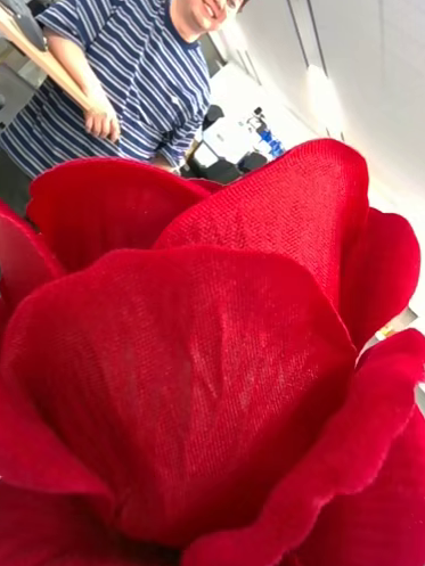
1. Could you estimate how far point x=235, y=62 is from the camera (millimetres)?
5884 mm
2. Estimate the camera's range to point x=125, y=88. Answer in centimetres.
131.1 cm
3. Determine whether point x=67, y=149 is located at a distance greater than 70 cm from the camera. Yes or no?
yes
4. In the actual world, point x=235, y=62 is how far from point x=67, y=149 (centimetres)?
525.9 cm
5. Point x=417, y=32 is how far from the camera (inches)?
118.8 in
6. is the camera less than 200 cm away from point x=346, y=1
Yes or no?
no
